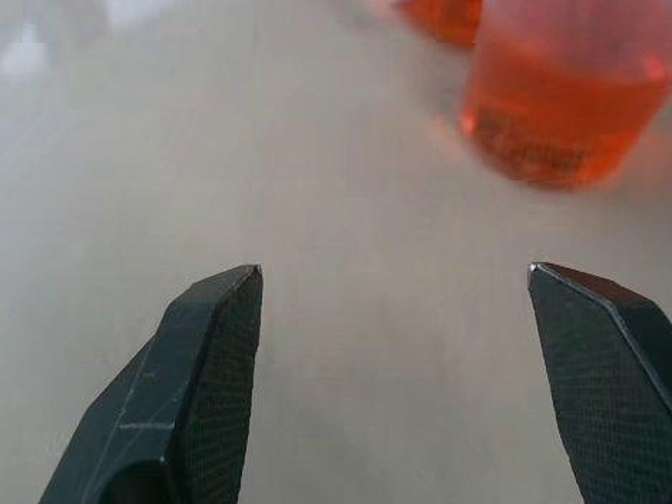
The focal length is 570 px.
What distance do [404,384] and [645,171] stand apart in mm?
117

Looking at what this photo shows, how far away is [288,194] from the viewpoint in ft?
0.58

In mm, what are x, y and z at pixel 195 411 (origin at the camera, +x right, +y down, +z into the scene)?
(-16, 18, 65)

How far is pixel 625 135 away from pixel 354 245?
96 mm

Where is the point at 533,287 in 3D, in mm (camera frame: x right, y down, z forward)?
(37, 6, 105)

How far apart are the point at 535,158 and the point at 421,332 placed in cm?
7.9

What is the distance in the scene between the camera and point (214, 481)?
0.225ft

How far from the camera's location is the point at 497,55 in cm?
17.7

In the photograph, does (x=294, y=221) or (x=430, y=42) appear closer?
(x=294, y=221)

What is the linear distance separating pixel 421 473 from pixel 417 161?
104 millimetres

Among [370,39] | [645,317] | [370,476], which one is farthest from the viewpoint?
[370,39]

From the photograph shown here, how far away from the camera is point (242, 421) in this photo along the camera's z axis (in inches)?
3.22

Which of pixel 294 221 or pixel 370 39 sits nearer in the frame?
pixel 294 221

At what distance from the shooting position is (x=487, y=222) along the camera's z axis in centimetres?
17.3

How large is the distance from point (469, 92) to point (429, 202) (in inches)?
1.91

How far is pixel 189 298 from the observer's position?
0.08 meters

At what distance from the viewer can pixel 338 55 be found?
0.22 meters

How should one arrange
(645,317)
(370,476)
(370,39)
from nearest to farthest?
(645,317) < (370,476) < (370,39)

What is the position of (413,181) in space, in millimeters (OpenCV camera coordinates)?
(25, -23, 182)

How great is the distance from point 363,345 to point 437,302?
2.6 cm

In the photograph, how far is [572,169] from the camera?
0.609 feet

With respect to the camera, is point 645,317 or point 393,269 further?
point 393,269

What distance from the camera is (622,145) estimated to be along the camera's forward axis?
0.18 m
